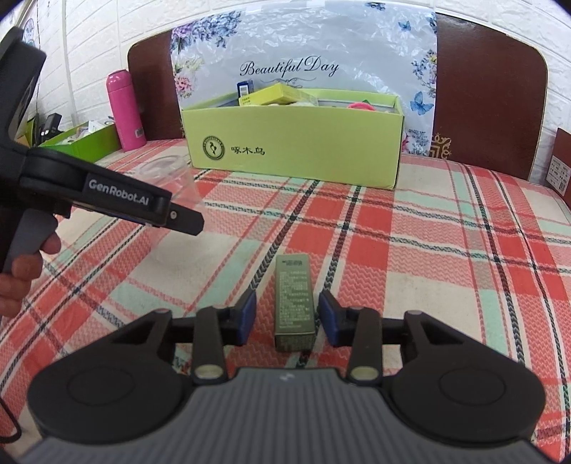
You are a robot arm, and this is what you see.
**Could you estimate how far the spot at pixel (282,141) is from the camera? I need it in mm. A rough figure will do. Leave out the unit.**
294

**Could you estimate how far the spot at pixel (324,279) is from the camera? I need it in mm. A rough figure will do. Leave out the unit.**
192

**Could you estimate how far the spot at pixel (419,257) is from the camera? I need it in mm. A rough figure will do. Leave out the unit.**
204

**Could you estimate how far the spot at pixel (398,293) is from the camera? I need it in mm. A rough figure will do. Leave out the unit.**
177

**Could you estimate how far the spot at pixel (326,170) is from the camera? I need it in mm. A rough figure will do. Leave out the unit.**
299

**Could you estimate how far the spot at pixel (198,55) is from the camera? I need it in mm. A rough figure will do. Leave out the unit.**
405

**Is the spot at pixel (489,191) more than 600mm from where the picture was taken? (Y/N)**
N

